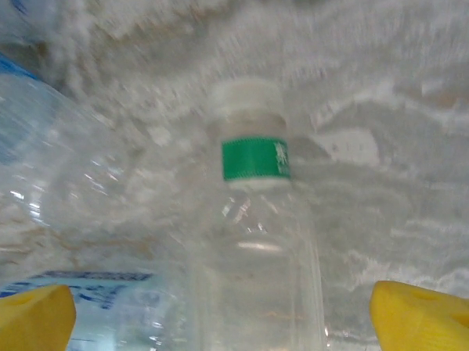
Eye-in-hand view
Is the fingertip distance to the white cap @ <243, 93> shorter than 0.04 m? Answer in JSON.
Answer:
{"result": false}
